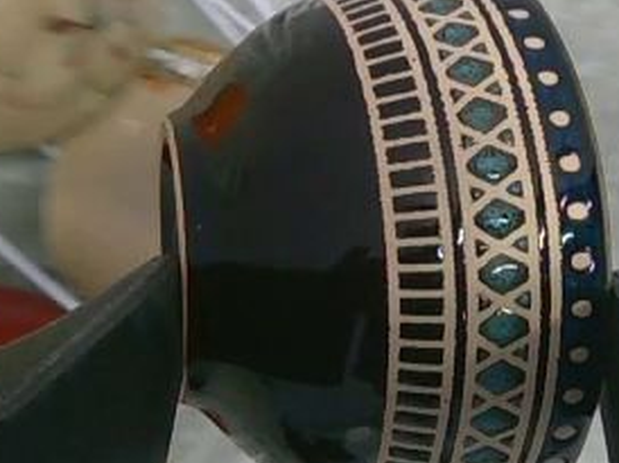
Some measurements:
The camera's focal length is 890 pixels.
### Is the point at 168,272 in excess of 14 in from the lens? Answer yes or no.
no

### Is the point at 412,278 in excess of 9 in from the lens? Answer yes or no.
no

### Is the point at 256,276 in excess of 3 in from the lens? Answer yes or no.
yes

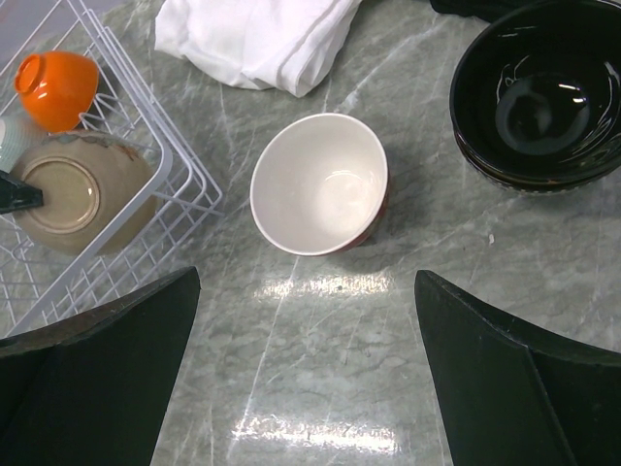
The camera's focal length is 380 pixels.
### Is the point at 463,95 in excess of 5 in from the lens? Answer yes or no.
yes

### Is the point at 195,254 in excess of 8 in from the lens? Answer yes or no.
yes

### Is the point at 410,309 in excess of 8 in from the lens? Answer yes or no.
yes

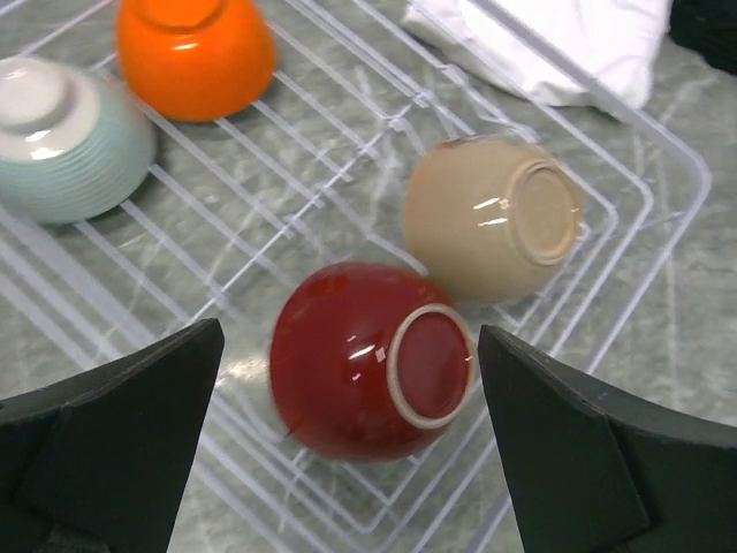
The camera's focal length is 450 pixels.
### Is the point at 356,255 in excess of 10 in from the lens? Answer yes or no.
yes

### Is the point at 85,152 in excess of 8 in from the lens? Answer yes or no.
yes

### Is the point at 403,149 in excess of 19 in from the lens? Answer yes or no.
no

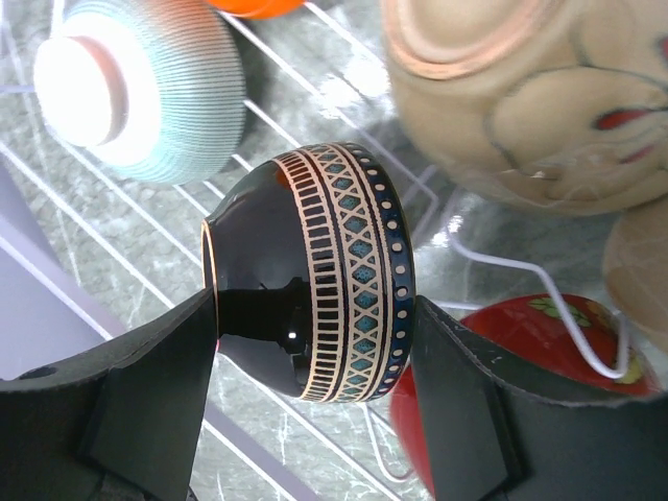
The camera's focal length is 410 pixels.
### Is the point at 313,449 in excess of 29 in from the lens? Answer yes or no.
no

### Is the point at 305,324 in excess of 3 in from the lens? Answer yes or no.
yes

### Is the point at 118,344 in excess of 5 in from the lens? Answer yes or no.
no

